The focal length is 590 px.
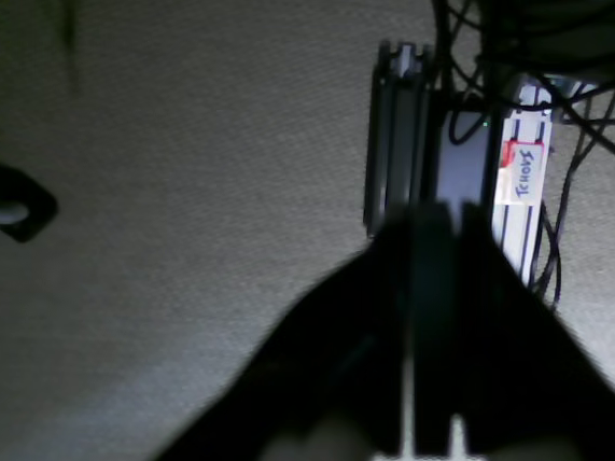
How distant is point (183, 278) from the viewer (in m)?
0.84

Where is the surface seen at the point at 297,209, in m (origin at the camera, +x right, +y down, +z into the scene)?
(-0.008, -0.026, 0.794)

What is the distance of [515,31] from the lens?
60.6cm

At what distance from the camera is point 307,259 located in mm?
814

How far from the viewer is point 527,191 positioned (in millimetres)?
702

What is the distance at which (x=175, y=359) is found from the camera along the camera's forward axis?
34.78 inches

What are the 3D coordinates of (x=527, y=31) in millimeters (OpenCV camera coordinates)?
(210, -191, 553)

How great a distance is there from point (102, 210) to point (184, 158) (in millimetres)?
129

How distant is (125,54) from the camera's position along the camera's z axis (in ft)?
2.50

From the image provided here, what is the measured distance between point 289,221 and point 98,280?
0.885ft

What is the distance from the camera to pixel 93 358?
2.938 feet

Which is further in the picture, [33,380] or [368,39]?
[33,380]

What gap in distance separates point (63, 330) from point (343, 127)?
48.1 centimetres

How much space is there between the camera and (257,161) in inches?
30.78

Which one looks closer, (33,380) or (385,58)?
(385,58)

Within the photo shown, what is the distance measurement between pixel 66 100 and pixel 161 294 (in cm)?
26.1

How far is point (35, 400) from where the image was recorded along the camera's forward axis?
92.8 centimetres

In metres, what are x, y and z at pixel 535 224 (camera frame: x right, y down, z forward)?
(0.292, -0.010, 0.716)

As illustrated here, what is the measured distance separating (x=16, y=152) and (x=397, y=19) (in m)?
0.49

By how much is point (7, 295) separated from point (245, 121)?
406mm
